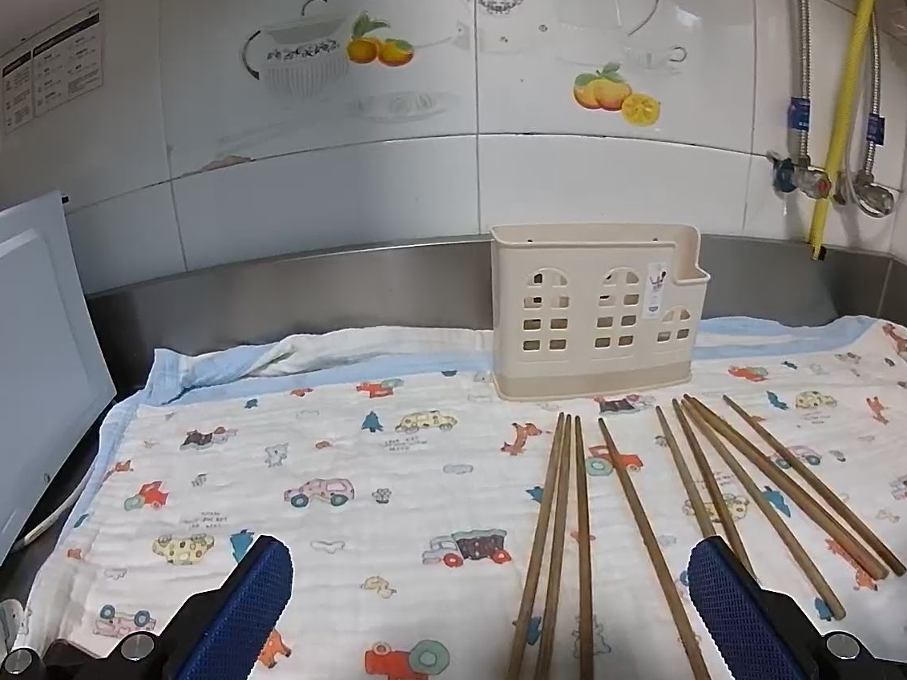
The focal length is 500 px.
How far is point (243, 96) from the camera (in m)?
0.38
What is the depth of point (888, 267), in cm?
56.0
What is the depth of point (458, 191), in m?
0.47
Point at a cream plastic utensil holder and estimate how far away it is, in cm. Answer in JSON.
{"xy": [598, 308], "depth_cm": 39.5}
